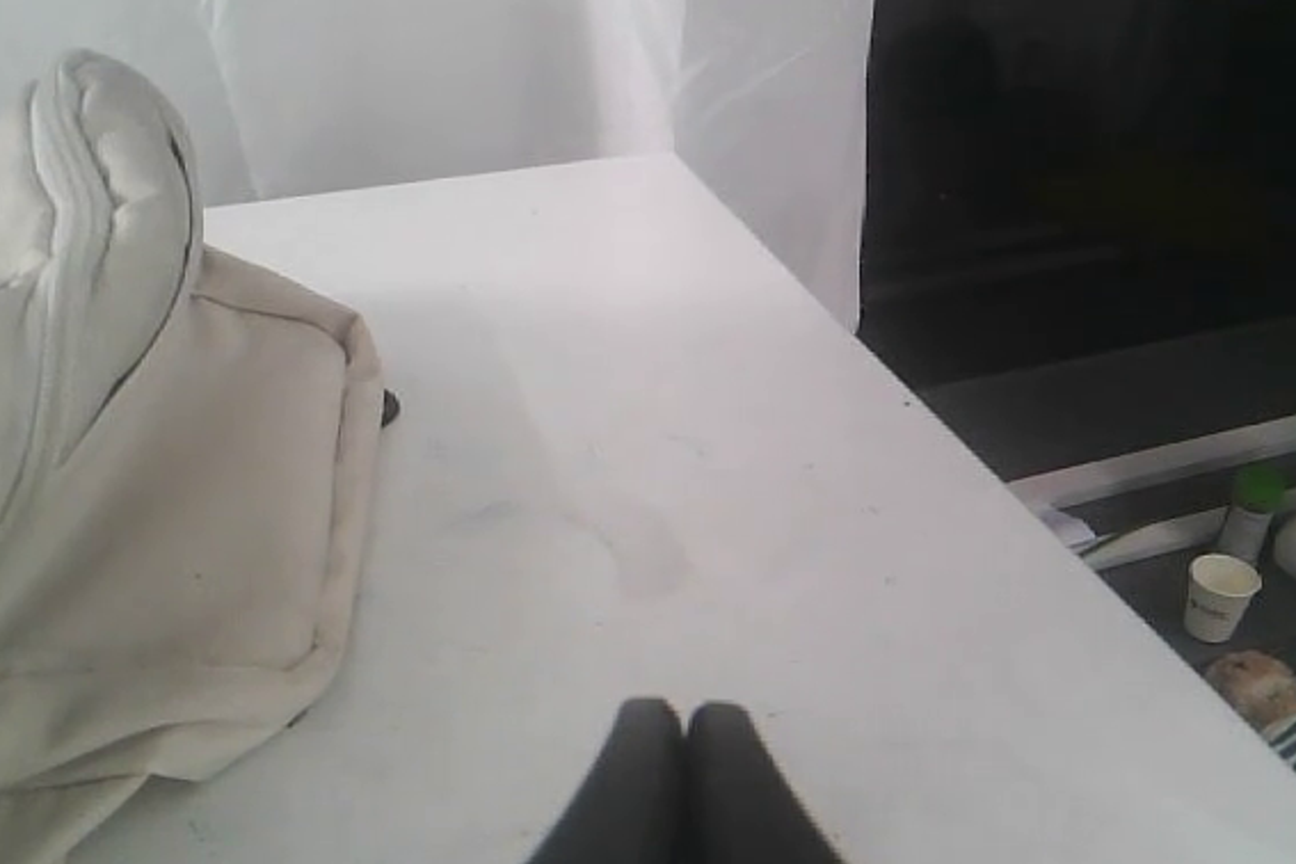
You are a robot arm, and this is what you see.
What is the maximum extent of the cup in inches? 3.9 inches
